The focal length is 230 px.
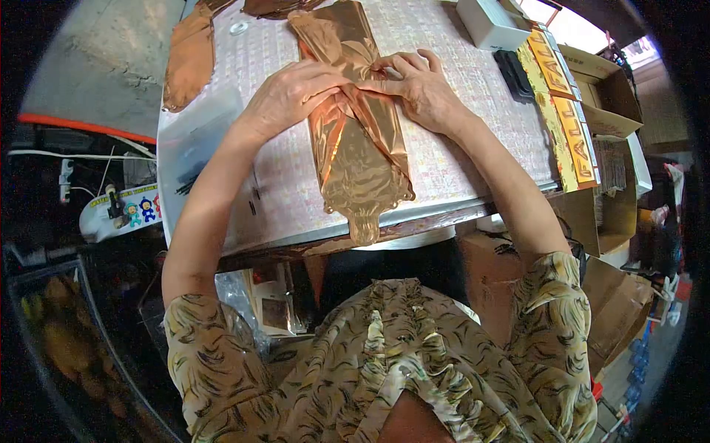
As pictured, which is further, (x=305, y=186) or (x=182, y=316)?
(x=305, y=186)

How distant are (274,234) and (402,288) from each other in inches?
9.68

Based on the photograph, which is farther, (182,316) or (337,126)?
(337,126)

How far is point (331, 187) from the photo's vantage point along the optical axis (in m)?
0.314

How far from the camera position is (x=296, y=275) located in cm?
76.9

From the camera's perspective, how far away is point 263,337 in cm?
79.0

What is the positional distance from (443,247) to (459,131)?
0.717m

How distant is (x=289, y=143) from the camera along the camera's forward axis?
12.64 inches

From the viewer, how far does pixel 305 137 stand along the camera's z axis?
1.043 ft

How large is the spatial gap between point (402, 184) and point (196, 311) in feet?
0.980

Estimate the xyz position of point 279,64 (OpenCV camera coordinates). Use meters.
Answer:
(-0.122, -0.272, 0.314)

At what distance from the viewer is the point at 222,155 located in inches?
9.54

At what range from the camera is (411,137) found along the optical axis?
0.304 metres

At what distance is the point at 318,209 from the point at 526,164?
34.2 centimetres

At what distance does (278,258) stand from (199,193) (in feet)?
0.500

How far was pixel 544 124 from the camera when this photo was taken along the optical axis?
267 mm

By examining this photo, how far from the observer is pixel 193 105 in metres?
0.329

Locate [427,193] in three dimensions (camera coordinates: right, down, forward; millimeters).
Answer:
(108, -39, 305)

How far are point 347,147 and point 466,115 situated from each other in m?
0.172

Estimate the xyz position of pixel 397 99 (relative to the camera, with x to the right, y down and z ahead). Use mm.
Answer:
(71, -182, 302)
